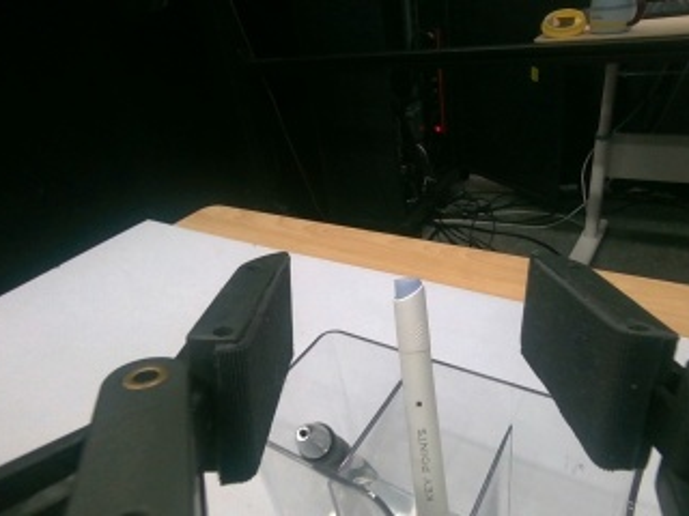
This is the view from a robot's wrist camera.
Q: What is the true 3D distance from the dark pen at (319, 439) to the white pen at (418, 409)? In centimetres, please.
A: 5.4 centimetres.
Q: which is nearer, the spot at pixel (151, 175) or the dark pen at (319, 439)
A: The dark pen at (319, 439).
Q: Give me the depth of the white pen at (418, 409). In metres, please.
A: 0.176 metres.
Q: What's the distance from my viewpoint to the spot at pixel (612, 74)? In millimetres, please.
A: 1368 millimetres.
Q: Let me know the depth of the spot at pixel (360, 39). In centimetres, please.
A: 146.4 centimetres.
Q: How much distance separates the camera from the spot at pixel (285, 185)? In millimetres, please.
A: 1519 millimetres.
